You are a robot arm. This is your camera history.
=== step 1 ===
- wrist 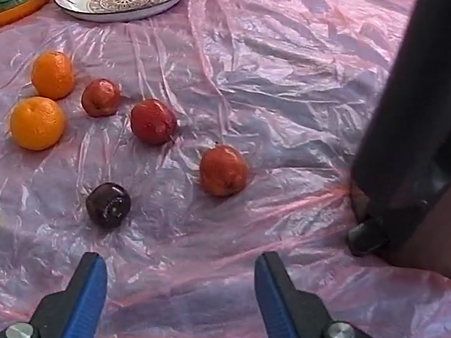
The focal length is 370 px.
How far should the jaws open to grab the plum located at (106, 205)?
approximately 0.029 meters
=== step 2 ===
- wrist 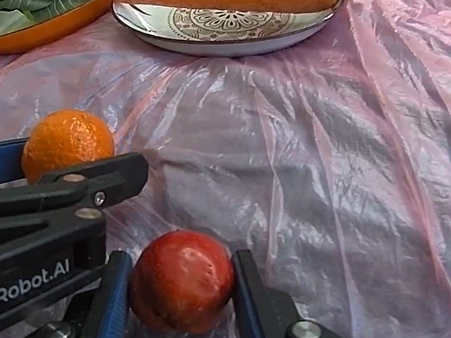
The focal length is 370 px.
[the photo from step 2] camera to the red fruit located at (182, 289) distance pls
approximately 0.097 meters
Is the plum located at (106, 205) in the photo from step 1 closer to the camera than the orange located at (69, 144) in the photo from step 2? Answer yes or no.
no
